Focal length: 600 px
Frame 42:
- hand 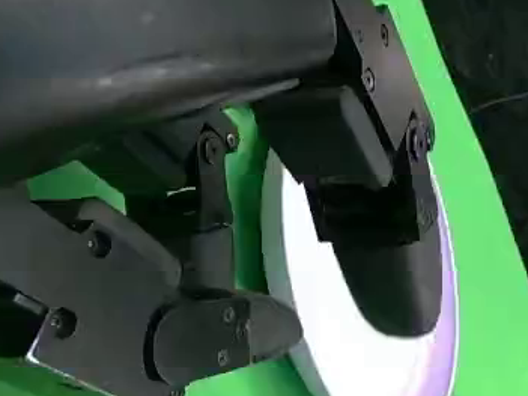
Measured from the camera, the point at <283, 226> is 22 cm away.
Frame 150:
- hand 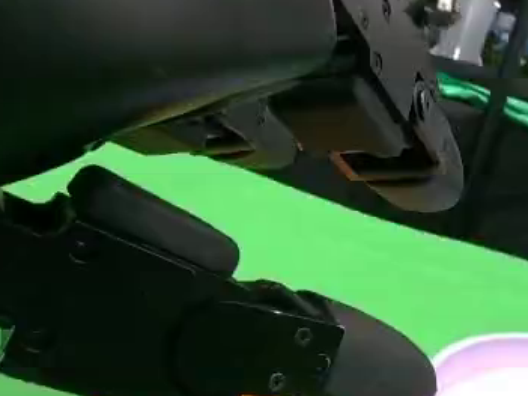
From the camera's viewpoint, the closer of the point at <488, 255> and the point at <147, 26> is the point at <147, 26>.
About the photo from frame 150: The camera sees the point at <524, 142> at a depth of 75 cm.
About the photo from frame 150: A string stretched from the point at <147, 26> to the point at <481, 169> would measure 77 cm.
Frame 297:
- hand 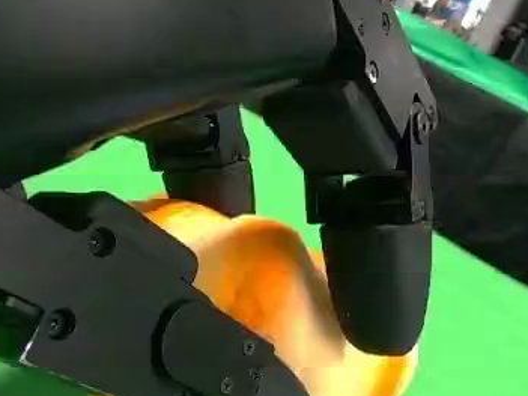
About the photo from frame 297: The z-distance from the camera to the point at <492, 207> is 76 cm.
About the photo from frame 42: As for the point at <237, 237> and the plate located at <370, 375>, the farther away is the plate located at <370, 375>.
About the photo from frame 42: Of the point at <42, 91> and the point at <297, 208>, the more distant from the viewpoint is the point at <297, 208>.
